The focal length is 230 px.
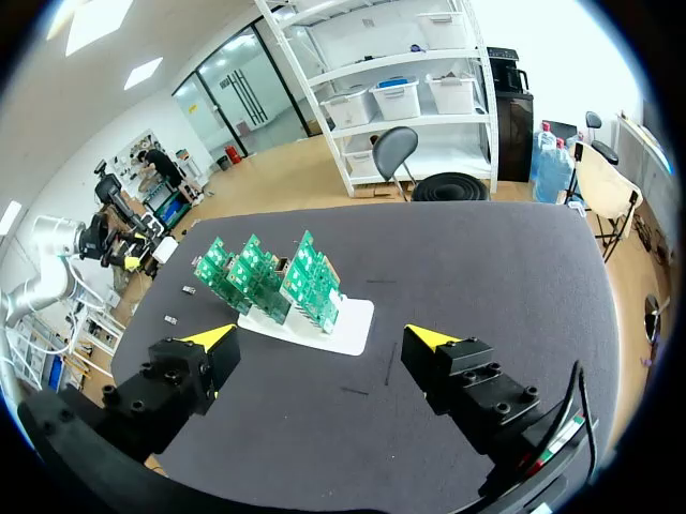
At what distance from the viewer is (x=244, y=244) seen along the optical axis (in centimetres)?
53.1

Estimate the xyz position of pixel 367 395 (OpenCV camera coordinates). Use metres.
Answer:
(0.044, 0.168, 0.219)

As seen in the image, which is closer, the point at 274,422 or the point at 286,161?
the point at 274,422

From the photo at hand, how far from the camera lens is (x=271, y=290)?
27.8 cm

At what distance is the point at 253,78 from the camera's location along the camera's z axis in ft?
8.762

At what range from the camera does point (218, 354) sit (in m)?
0.077

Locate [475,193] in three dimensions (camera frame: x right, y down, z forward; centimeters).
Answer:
(51.6, -20.1, 66.0)

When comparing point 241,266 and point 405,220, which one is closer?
point 241,266

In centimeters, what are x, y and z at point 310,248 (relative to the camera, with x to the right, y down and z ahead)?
(-1.8, -0.1, 22.0)

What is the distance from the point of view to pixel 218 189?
3441mm

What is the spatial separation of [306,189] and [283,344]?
6.588 feet

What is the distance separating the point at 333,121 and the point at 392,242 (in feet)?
4.480

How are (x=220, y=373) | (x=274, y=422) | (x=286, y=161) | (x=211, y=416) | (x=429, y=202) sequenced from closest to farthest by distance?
(x=220, y=373) < (x=274, y=422) < (x=211, y=416) < (x=429, y=202) < (x=286, y=161)

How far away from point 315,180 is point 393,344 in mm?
2140

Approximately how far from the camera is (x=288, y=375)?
0.894 feet

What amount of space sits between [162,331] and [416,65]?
6.600ft

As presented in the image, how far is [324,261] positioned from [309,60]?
2.649 metres

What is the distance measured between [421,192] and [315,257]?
0.694 metres

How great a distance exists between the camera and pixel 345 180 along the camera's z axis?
1.687 meters

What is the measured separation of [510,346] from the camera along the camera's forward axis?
18.1 cm

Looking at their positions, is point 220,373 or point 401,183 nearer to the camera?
point 220,373

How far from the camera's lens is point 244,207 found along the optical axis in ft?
8.075

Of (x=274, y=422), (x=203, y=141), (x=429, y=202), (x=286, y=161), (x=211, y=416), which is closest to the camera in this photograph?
(x=274, y=422)
